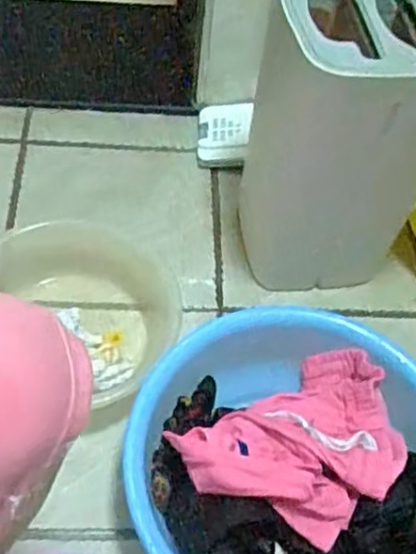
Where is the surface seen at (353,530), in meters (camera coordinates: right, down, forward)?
(0.146, 0.256, 0.679)

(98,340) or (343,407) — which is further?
(98,340)

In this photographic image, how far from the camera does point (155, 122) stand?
1.09m

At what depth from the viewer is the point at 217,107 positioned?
108.2 centimetres

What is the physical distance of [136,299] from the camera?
0.91 metres

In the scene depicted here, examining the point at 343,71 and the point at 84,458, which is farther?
the point at 84,458

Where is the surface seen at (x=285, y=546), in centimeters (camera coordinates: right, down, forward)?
(7.8, 27.1, 67.4)

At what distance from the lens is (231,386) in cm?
82.3

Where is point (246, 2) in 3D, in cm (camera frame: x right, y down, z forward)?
(5.3, -38.3, 96.4)

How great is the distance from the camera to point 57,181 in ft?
3.44

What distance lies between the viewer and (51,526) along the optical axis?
0.74 m

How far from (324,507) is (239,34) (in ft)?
2.21

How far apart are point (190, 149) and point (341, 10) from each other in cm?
37.7

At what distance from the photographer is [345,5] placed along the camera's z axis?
2.422 ft

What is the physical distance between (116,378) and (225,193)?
0.35 m

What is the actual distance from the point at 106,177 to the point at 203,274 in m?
0.23

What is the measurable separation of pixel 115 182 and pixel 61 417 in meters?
0.76

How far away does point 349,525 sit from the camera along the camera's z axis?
680 mm

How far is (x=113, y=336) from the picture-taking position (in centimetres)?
87.8

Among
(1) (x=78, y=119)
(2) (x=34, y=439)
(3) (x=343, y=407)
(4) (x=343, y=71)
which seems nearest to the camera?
(2) (x=34, y=439)

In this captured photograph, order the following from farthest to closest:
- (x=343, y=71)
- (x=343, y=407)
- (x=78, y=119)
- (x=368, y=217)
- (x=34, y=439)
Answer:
(x=78, y=119) → (x=368, y=217) → (x=343, y=407) → (x=343, y=71) → (x=34, y=439)

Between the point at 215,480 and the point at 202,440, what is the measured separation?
0.132 ft

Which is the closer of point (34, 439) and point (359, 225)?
point (34, 439)
